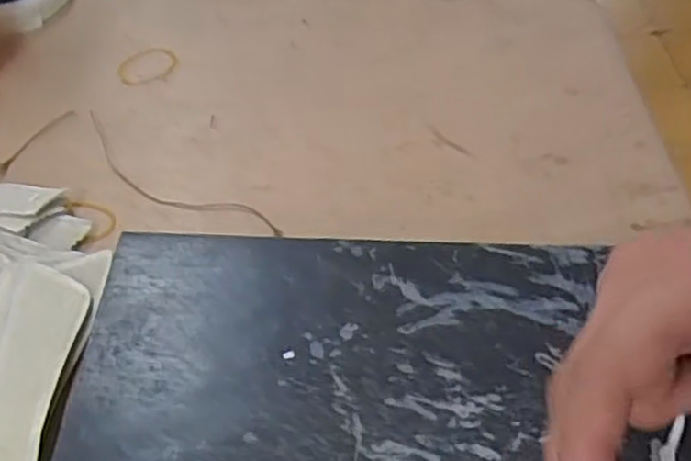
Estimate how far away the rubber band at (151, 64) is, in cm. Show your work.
Edge pixels: (117, 74), (178, 58)
Real size ≈ 4.6 cm
Size in the image = √((178 - 117)² + (74 - 58)²) = 63 px
Focal length ≈ 730 px
Distance = focal length × real size / size in the image = 730 × 4.6 / 63 = 53.3 cm
